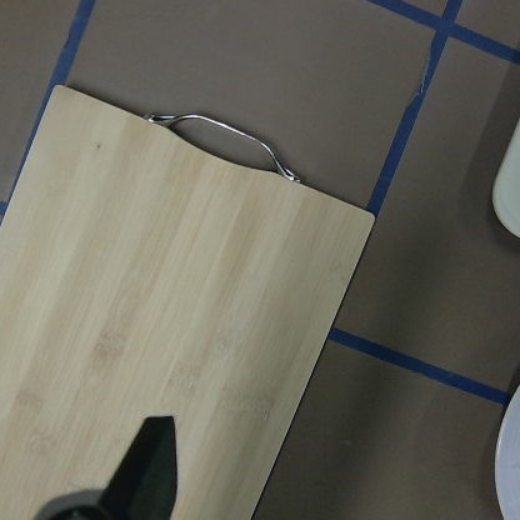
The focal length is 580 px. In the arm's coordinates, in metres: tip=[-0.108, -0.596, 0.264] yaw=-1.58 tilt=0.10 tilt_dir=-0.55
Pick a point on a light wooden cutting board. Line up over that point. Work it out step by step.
Light wooden cutting board: at (164, 279)
Where the gripper would land: (304, 292)
Error right in the picture ~ -0.100 m
Error up in the picture ~ 0.012 m
Picture right, in the arm's axes = (cos(yaw), sin(yaw)) = (cos(-1.58), sin(-1.58)) = (-0.009, -1.000)
Picture up, in the arm's axes = (-sin(yaw), cos(yaw)) = (1.000, -0.009)
Move = error right * picture right + error up * picture up = -0.100 * (-0.009, -1.000) + 0.012 * (1.000, -0.009) = (0.013, 0.100) m
Goal = tip + move = (-0.108, -0.596) + (0.013, 0.100) = (-0.095, -0.496) m
Length of the move = sqrt(0.013**2 + 0.100**2) = 0.101 m
Lined up before the move (within 0.02 m)? 0.101 >= 0.02, so no
